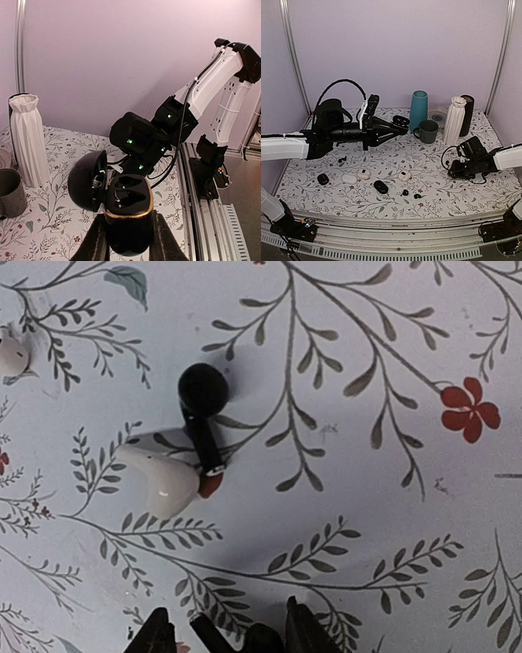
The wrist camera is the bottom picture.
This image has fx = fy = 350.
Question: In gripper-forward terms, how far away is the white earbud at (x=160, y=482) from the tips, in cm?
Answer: 2 centimeters

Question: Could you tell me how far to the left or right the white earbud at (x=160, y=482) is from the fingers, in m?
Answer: Left 0.02 meters

